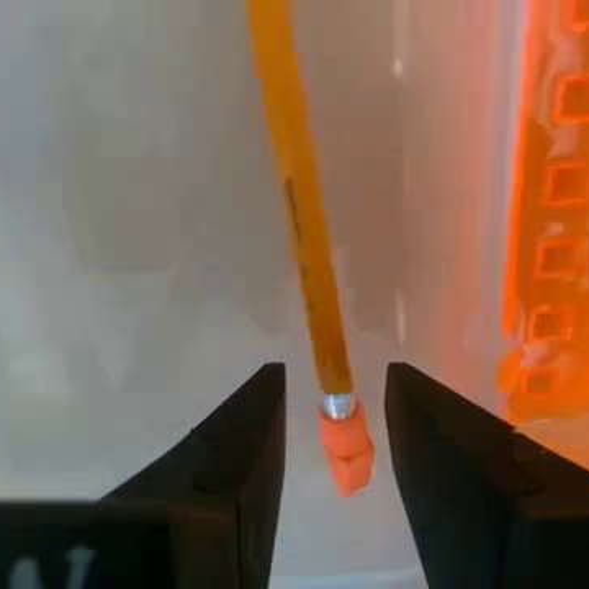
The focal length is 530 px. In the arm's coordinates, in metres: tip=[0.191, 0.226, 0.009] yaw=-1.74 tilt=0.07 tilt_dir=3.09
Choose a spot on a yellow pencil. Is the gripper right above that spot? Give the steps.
Yellow pencil: pixel (306, 246)
Where the gripper would land: (346, 371)
Offset right in the image ≈ -0.008 m
Offset up in the image ≈ 0.026 m
Image right, in the arm's axes = (cos(yaw), sin(yaw)) = (cos(-1.74), sin(-1.74)) = (-0.168, -0.986)
Image up, in the arm's axes = (-sin(yaw), cos(yaw)) = (0.986, -0.168)
Move = offset right × image right + offset up × image up = -0.008 × (-0.168, -0.986) + 0.026 × (0.986, -0.168) = (0.027, 0.004) m
New position = tip + move = (0.191, 0.226) + (0.027, 0.004) = (0.218, 0.230) m
Length of the move = √(0.027² + 0.004²) = 0.027 m
Lined up (within 0.02 m)? 0.027 ≥ 0.02, so no
